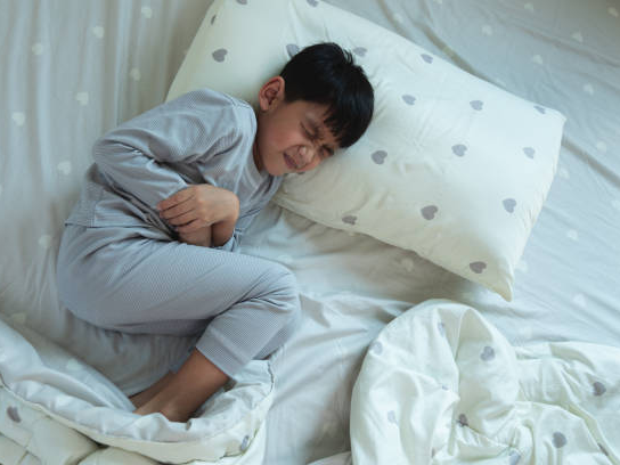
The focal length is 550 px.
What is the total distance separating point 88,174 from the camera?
37.2 inches

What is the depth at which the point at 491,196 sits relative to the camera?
3.37ft

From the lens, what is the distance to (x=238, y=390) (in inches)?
32.4

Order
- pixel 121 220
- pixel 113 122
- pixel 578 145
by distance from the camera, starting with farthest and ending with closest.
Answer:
pixel 578 145, pixel 113 122, pixel 121 220

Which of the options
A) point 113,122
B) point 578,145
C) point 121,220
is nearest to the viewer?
point 121,220

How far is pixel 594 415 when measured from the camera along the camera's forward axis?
0.97 m

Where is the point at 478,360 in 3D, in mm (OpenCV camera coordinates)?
(293, 224, 963)

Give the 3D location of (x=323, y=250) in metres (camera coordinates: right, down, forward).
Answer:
(0.03, 0.04, 1.10)

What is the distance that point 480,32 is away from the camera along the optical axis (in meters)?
1.36

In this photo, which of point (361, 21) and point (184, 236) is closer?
point (184, 236)

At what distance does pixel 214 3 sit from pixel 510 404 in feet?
3.06

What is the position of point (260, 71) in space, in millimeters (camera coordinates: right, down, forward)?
(-95, -308, 1046)

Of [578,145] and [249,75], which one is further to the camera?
[578,145]

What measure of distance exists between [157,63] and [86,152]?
0.26 metres

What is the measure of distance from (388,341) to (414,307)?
0.37 ft

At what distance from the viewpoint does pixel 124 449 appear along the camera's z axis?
726 mm

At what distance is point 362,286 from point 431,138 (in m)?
0.31

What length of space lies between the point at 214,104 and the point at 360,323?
471 mm

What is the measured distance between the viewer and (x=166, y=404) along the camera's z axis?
833 mm

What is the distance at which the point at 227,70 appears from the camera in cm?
103

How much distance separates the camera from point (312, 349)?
0.95 m

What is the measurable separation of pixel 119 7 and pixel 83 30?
88mm
